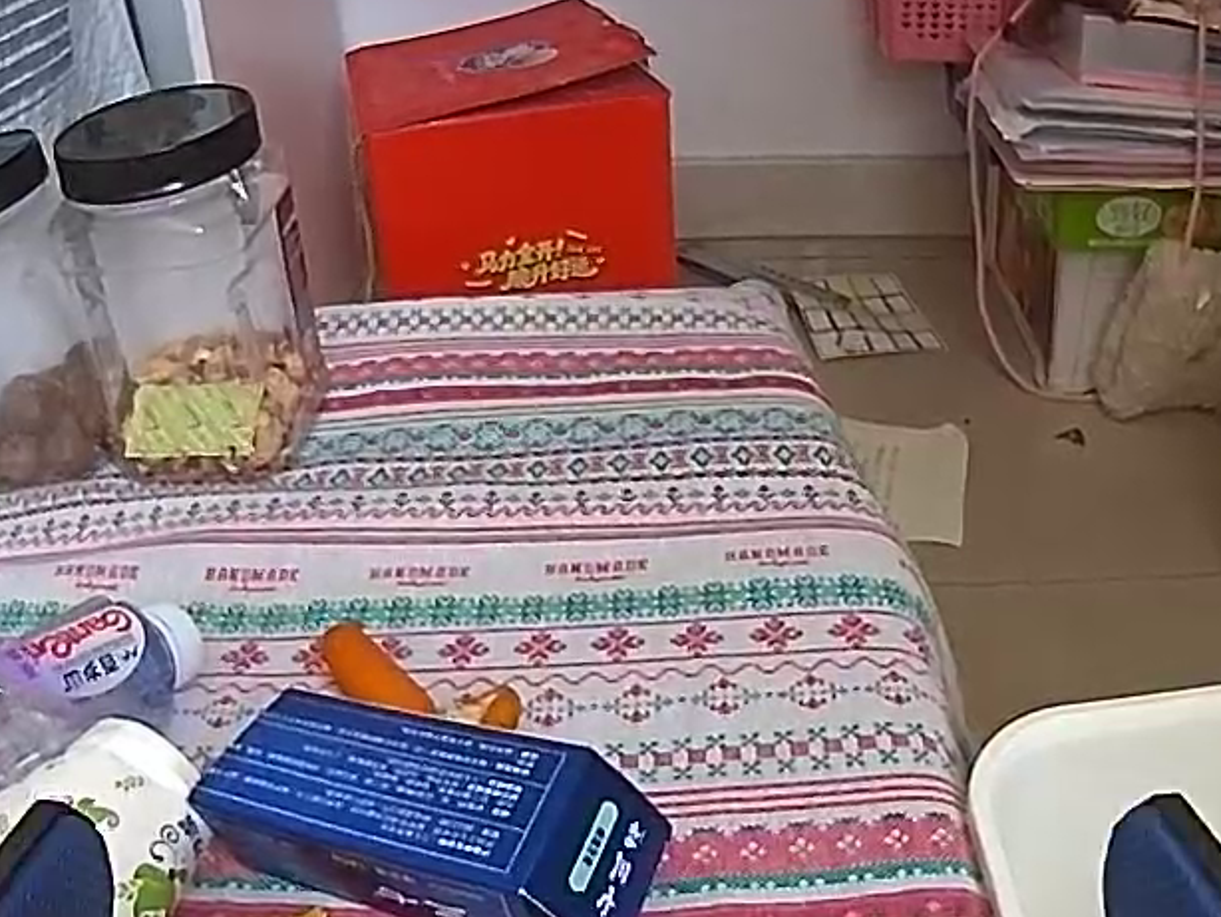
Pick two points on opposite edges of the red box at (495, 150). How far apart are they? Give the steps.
Real size ~ 25.5 cm
Edges: (360, 161), (669, 137)
Apparent size = sqrt((669 - 360)**2 + (161 - 137)**2) = 310 px
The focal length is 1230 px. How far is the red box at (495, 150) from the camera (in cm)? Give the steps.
Depth = focal length * real size / apparent size = 1230 * 25.5 / 310 = 101.2 cm
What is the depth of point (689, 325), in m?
0.645
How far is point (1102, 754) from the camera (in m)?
0.391
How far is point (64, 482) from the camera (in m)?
0.558
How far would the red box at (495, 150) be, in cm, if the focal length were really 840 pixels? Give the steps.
Depth = focal length * real size / apparent size = 840 * 25.5 / 310 = 69.1 cm
